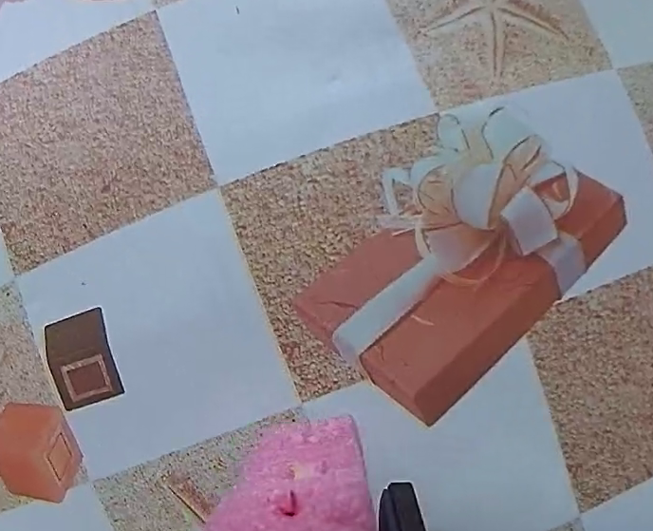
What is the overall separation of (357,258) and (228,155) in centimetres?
4.6

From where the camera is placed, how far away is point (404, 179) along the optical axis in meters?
0.159

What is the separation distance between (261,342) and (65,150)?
80mm

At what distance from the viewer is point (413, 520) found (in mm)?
99

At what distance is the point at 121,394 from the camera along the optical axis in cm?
15.0

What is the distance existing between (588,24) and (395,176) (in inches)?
3.49

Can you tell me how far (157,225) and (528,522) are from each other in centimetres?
13.5

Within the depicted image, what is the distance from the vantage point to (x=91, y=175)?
0.511 feet

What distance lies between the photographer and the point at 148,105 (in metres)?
0.159

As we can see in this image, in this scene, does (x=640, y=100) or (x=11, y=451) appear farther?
(x=640, y=100)

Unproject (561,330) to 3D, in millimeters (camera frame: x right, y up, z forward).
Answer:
(67, -17, 157)

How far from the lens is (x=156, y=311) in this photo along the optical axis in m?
0.153

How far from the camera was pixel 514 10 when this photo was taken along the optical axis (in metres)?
0.167

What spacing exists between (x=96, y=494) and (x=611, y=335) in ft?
0.515

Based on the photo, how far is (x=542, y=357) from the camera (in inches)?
6.14

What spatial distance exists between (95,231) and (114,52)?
55 millimetres

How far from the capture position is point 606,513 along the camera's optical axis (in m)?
0.151

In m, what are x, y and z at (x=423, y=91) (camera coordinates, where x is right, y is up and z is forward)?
(0.028, 0.051, 0.163)

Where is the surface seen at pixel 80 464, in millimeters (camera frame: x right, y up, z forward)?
(-70, -54, 147)
